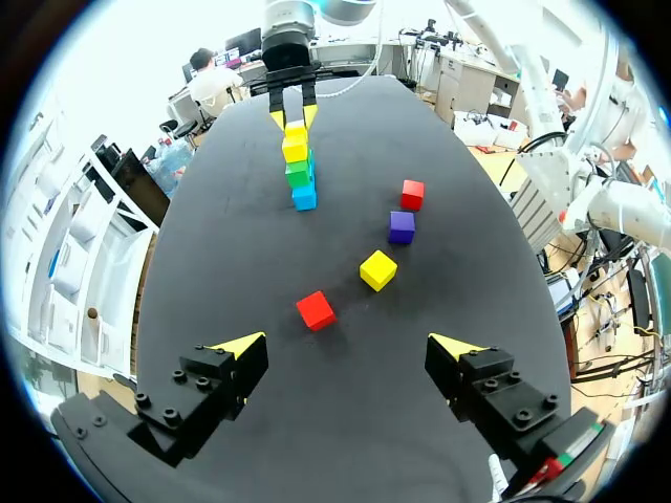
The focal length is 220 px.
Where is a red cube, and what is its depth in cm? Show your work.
Position in the image: (318, 314)
Edges: (303, 319), (328, 304)
Apparent size = sqrt((328 - 303)^2 + (319 - 304)^2) = 29 px
Real size: about 3.1 cm
Distance from the camera = focal length * real size / apparent size = 220 * 3.1 / 29 = 23.5 cm
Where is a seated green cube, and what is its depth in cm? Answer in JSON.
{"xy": [297, 173], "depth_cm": 28.6}
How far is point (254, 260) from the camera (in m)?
0.291
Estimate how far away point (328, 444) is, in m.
0.174
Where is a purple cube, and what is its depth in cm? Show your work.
Position in the image: (402, 220)
Edges: (400, 243), (403, 212)
Apparent size = sqrt((403 - 400)^2 + (243 - 212)^2) = 31 px
Real size: about 4.0 cm
Distance from the camera = focal length * real size / apparent size = 220 * 4.0 / 31 = 28.4 cm
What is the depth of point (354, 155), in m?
0.384
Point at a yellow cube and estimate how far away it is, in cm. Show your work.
Position in the image: (379, 269)
Edges: (366, 258), (388, 280)
Apparent size = sqrt((388 - 366)^2 + (280 - 258)^2) = 31 px
Real size: about 3.4 cm
Distance from the camera = focal length * real size / apparent size = 220 * 3.4 / 31 = 24.1 cm
